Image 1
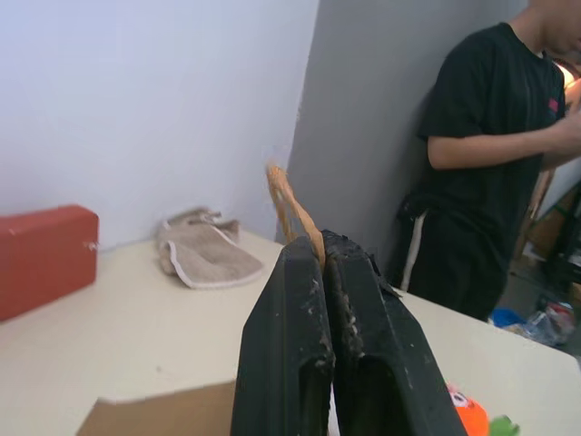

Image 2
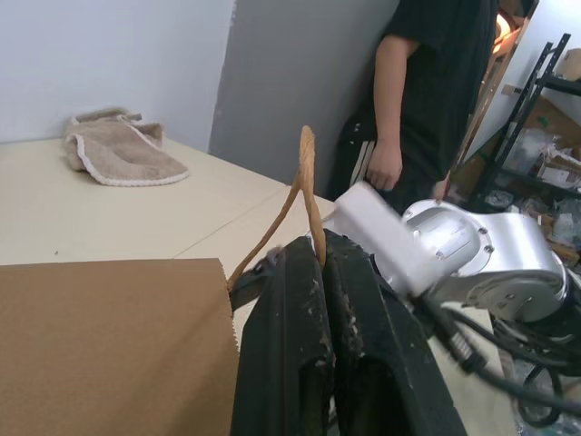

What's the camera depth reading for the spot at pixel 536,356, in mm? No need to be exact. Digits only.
268
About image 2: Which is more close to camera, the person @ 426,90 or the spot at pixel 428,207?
spot at pixel 428,207
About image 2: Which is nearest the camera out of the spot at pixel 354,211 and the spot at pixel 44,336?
spot at pixel 44,336
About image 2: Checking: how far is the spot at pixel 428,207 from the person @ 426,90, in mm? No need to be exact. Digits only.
778
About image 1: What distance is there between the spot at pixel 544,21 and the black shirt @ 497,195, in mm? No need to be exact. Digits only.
434
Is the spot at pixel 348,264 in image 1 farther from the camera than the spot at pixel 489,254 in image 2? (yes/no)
No
